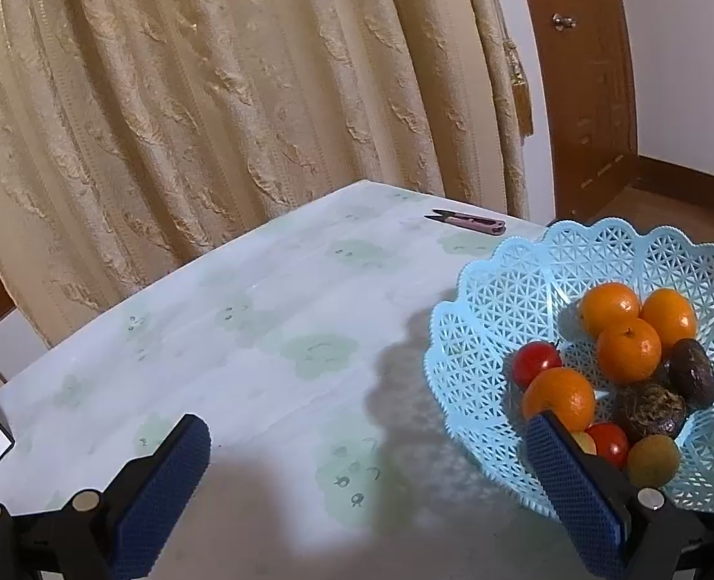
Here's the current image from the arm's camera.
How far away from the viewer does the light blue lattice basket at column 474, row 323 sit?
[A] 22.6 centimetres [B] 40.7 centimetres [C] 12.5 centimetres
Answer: [A]
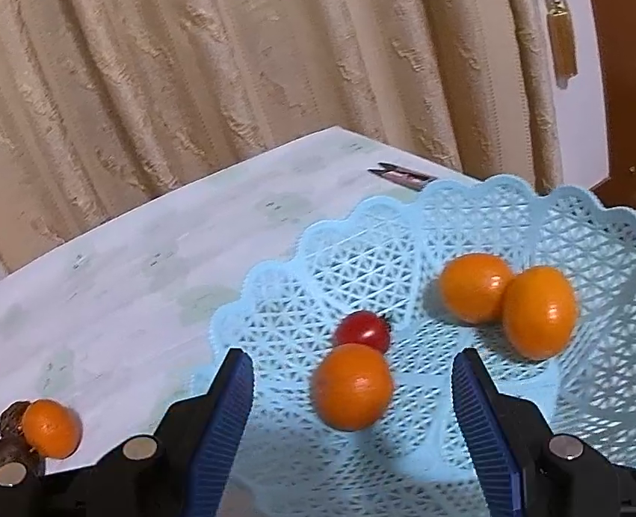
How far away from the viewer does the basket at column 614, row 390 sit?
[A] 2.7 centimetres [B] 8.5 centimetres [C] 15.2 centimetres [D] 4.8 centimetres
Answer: [C]
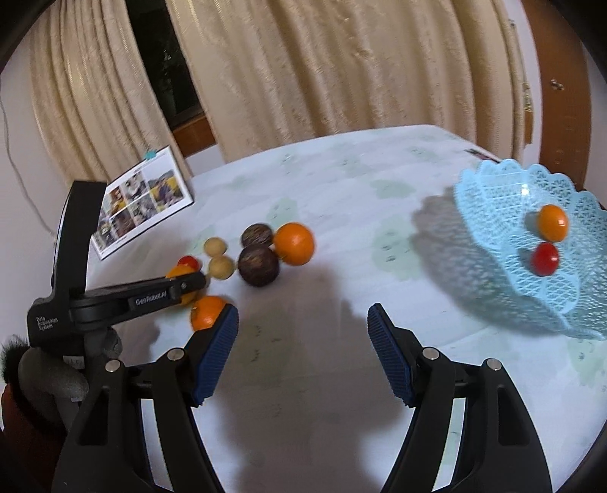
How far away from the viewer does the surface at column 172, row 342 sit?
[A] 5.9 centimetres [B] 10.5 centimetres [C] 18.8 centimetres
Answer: [C]
